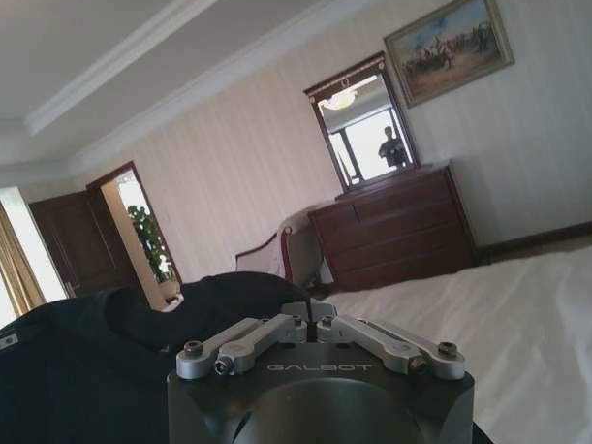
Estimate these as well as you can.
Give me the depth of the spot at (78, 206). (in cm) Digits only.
464.9
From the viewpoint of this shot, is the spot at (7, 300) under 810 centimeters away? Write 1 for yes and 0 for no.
1
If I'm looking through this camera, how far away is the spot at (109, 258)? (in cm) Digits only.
477.6
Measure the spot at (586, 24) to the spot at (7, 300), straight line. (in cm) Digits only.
594.1
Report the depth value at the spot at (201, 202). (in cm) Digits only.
419.3
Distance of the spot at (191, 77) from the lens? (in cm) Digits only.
364.4
